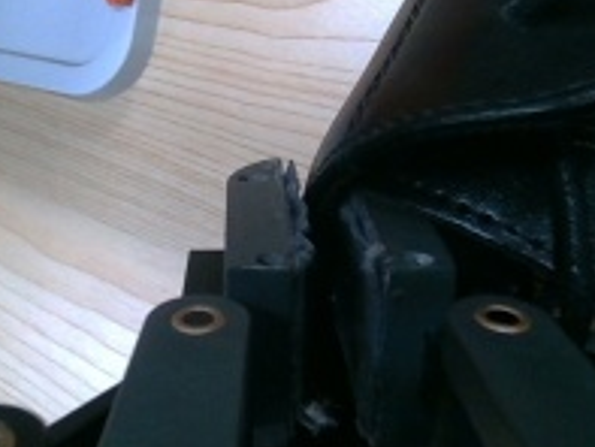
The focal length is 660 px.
### what's the real distance the spot at pixel (560,261) to the spot at pixel (73,366)
Report lengths in inches. No need to be exact.
About 8 inches.

### Is the spot at pixel (73,366) or is the spot at pixel (460,203) the farther one from the camera?
I'd go with the spot at pixel (73,366).

### How far back from the lens is the spot at pixel (327,436), in inches? No need to be exact.
I'd say 4 inches.

### How far back is the spot at pixel (167,228) relative to the spot at pixel (560,261), as seen by the camera, in inches? No need to be exact.
About 5 inches.

### i need the depth for the spot at pixel (388,391)
Report lengths in inches. No need to be exact.
Somewhere near 3 inches.

